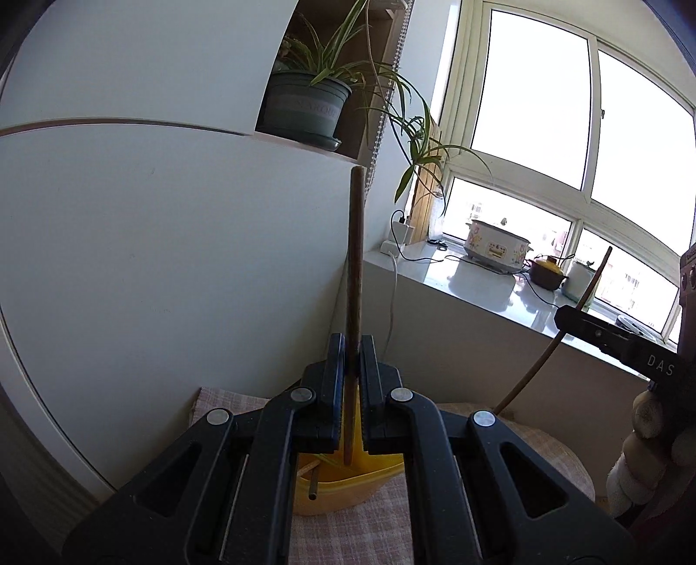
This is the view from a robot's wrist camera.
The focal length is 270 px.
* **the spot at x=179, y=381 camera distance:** 299 millimetres
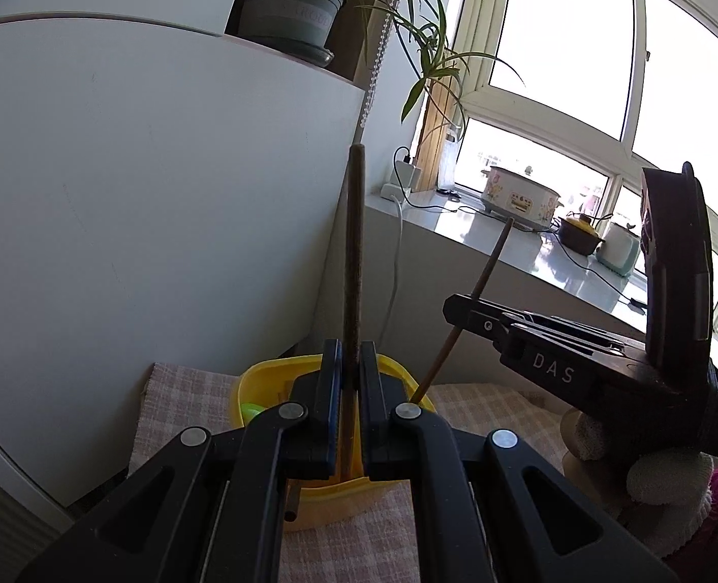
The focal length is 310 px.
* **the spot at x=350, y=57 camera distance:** 420 millimetres
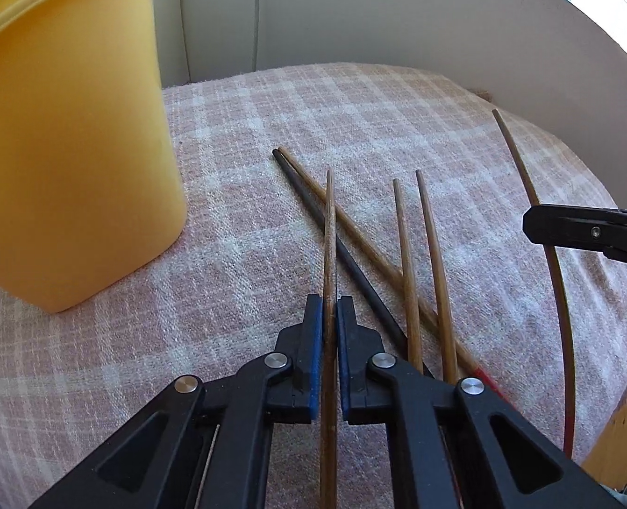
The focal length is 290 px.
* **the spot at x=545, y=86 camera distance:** 245 millimetres
